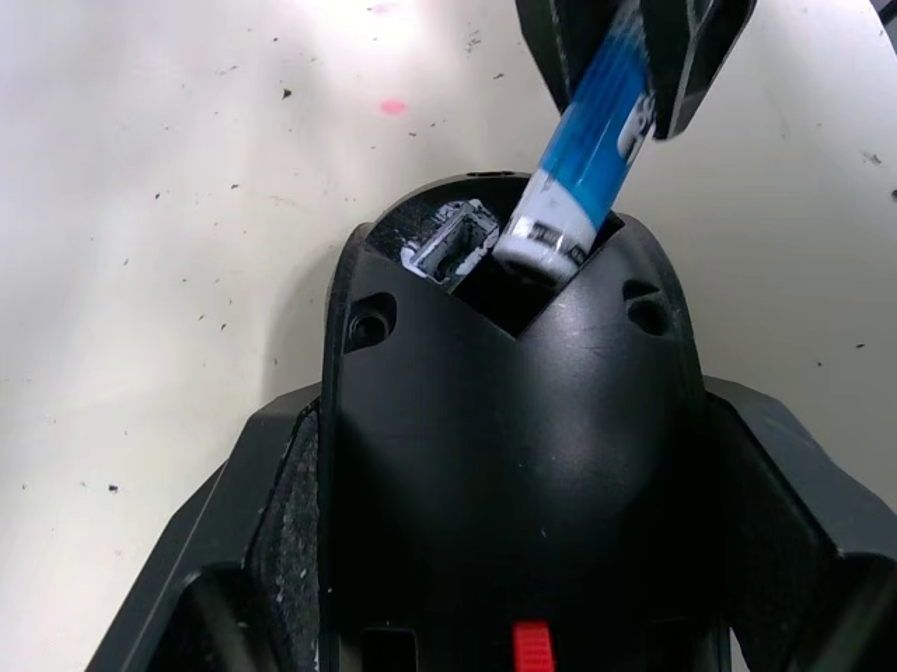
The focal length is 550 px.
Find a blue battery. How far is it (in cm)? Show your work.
Pixel: (562, 210)
Opposite edges: (528, 275), (644, 51)
Size in pixels = √((644 − 528)² + (275 − 51)²) = 252 px
Actual size ≈ 3.9 cm
Depth = focal length × actual size ÷ size in pixels = 550 × 3.9 ÷ 252 = 8.5 cm
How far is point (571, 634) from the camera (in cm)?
7.0
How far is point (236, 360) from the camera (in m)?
0.115
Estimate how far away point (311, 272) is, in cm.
12.2
